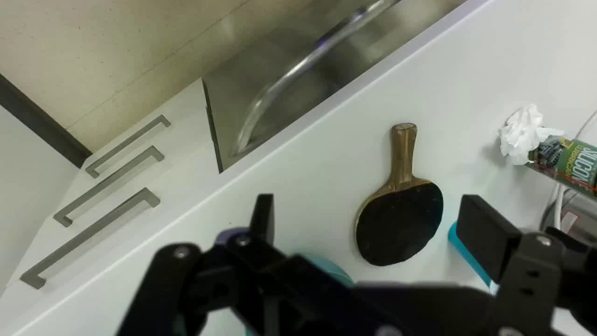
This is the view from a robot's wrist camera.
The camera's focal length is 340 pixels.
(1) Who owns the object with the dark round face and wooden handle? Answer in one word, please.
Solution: Unknown
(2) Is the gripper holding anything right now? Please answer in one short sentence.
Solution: The gripper doesn't appear to be holding anything.
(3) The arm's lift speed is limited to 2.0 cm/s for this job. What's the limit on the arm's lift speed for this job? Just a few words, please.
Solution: 2.0 cm/s
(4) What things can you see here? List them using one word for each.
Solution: paddle, tissue, package, cable, counter, drawers, handles, floor, gripper
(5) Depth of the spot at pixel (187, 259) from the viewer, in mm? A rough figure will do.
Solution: 103 millimetres.
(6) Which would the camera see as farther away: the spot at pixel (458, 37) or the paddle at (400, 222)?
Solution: The paddle at (400, 222).
